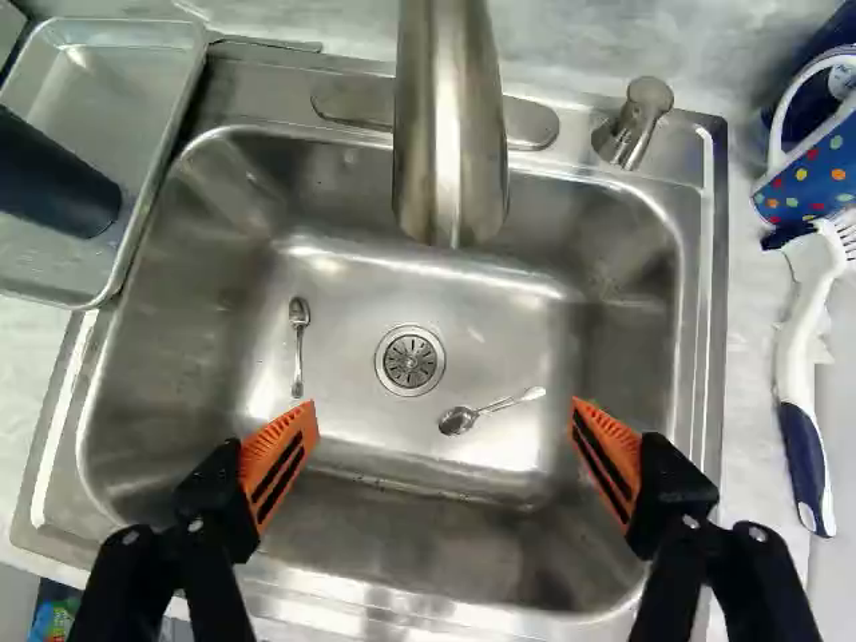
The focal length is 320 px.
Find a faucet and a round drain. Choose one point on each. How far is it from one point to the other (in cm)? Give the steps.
Faucet: pixel (450, 159), depth ≈ 12.0 cm
Round drain: pixel (408, 357), depth ≈ 51.2 cm
Offset in the image plane ≈ 11.8 cm
Depth offset = 51.2 − 12.0 = 39.2 cm
Straight-line distance = √(offset in the image plane² + depth offset²) = √(11.8² + 39.2²) = 40.9 cm
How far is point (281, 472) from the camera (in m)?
0.144
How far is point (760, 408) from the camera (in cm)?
29.0
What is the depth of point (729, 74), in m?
0.312
